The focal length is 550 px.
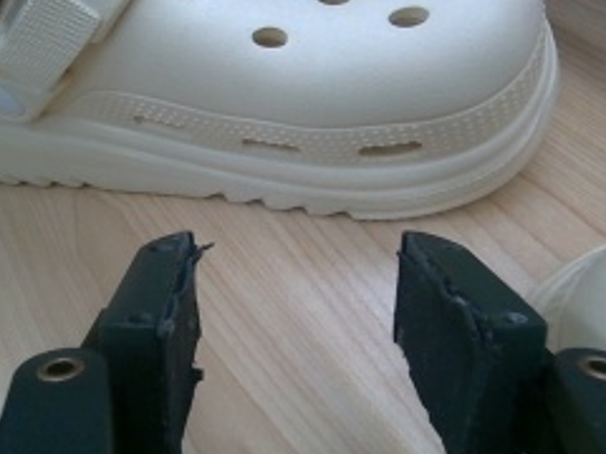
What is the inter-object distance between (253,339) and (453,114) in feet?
0.295

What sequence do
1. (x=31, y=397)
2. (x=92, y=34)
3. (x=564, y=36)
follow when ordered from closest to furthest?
(x=31, y=397) → (x=92, y=34) → (x=564, y=36)

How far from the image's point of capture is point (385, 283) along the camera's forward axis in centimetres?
17.8

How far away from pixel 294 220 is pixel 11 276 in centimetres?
11.3

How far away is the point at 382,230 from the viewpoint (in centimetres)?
18.8

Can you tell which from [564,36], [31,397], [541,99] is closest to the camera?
[31,397]

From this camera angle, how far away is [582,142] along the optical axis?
193mm

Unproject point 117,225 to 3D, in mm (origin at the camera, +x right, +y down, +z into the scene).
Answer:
(-72, -1, 207)

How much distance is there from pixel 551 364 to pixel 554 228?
0.117 metres

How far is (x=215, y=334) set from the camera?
0.179m

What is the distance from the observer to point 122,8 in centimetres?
14.4

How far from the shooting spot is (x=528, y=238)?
0.179m

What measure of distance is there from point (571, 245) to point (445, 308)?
0.360ft

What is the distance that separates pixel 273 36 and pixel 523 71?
0.067 m

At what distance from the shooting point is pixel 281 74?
14.9cm

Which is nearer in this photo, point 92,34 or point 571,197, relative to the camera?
point 92,34

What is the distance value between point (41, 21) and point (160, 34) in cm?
3.3

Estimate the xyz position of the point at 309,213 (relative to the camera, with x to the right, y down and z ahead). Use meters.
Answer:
(0.002, -0.005, 0.195)

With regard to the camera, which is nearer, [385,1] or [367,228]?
[385,1]

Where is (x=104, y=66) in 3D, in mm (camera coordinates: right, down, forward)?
(-59, -48, 160)

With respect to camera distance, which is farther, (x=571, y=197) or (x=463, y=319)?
(x=571, y=197)

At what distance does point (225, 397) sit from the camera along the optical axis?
168 mm

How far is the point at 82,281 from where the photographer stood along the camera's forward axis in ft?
0.648
